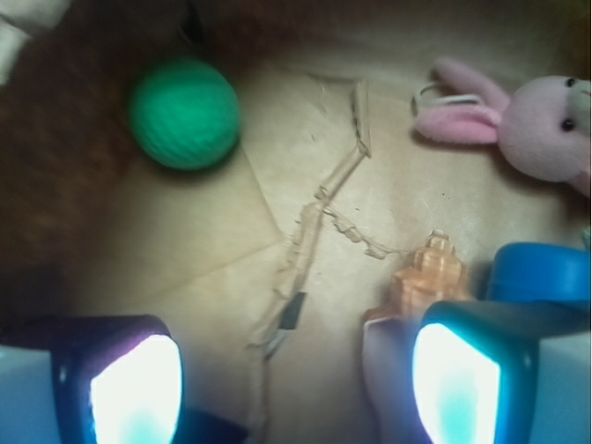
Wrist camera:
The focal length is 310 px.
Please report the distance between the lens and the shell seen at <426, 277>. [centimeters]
approx. 8.7 centimeters
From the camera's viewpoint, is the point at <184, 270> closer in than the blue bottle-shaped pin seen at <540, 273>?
no
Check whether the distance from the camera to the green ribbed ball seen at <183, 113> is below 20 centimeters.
yes
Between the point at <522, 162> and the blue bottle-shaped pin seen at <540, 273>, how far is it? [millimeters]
approx. 46 millimeters
